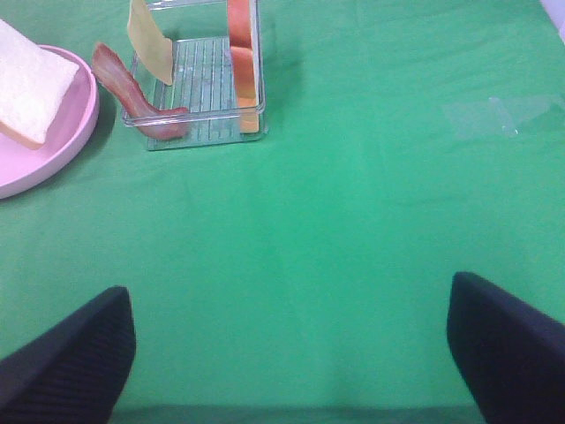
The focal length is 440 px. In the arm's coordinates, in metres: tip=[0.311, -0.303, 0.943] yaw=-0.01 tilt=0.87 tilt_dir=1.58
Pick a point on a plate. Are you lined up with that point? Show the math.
Plate: pixel (24, 167)
Where the gripper would land if lowered straight down: (286, 404)
Offset right in the picture ≈ -0.246 m
Offset up in the picture ≈ 0.209 m
Picture right, in the arm's axes = (cos(yaw), sin(yaw)) = (cos(-0.01), sin(-0.01)) = (1.000, -0.010)
Picture up, in the arm's axes = (-sin(yaw), cos(yaw)) = (0.010, 1.000)
Move = offset right × picture right + offset up × picture up = -0.246 × (1.000, -0.010) + 0.209 × (0.010, 1.000) = (-0.244, 0.211) m
Goal = tip + move = (0.311, -0.303) + (-0.244, 0.211) = (0.067, -0.092) m
Distance to move = √((-0.244)² + 0.211²) = 0.323 m
Lined up (within 0.02 m)? 0.323 ≥ 0.02, so no
